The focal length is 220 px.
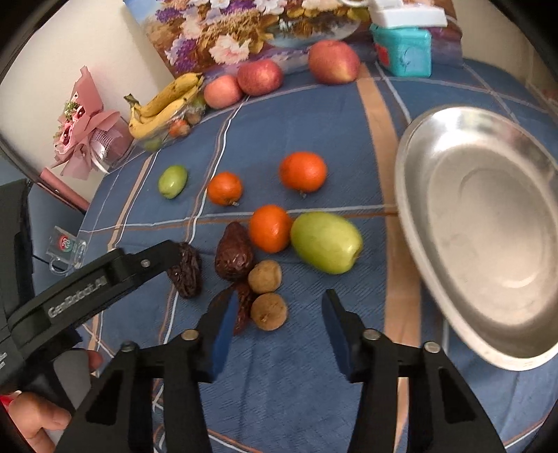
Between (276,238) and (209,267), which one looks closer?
(276,238)

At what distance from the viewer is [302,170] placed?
0.164m

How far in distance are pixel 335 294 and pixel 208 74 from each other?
469mm

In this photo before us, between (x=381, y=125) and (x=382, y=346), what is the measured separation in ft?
0.677

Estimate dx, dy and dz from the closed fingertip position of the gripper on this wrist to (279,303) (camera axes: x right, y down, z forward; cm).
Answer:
(0.0, 0.7, 1.1)

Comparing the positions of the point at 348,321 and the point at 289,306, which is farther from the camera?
the point at 289,306

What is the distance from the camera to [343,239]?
5.04 inches

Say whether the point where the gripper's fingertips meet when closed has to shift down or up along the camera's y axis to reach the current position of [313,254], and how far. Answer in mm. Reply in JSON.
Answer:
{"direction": "up", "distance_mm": 27}

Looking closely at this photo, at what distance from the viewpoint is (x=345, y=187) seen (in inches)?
6.90

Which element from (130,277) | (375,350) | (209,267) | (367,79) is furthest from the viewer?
(367,79)

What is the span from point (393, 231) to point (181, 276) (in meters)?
0.185

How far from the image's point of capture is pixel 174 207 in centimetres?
26.3

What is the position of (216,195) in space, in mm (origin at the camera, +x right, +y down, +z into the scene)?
(-60, -43, 200)

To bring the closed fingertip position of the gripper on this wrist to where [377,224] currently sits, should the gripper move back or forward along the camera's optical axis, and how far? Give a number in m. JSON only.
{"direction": "forward", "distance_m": 0.023}

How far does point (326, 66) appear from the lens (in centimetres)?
21.6

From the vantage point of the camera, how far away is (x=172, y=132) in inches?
13.43

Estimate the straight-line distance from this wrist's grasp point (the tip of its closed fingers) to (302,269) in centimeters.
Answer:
4.0

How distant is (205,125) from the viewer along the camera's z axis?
13.06 inches

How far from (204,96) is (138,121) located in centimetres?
17.8

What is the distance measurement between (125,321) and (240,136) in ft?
0.981

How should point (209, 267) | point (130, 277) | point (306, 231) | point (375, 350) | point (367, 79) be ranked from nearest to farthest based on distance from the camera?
1. point (375, 350)
2. point (130, 277)
3. point (306, 231)
4. point (209, 267)
5. point (367, 79)

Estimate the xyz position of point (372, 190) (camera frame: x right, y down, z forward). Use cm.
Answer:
(7.9, -4.1, 16.4)

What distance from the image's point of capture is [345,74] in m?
0.219

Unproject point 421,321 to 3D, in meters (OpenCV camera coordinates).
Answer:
(0.095, 0.055, 0.112)

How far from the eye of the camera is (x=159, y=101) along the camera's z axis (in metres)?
0.315

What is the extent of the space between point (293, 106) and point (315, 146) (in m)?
0.097
